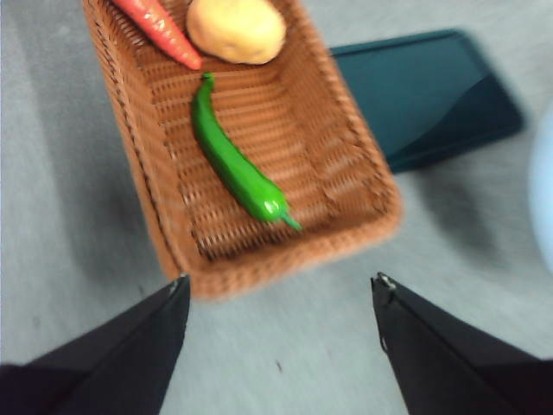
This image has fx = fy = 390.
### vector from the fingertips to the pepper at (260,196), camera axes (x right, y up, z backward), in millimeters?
-18, 36, -184

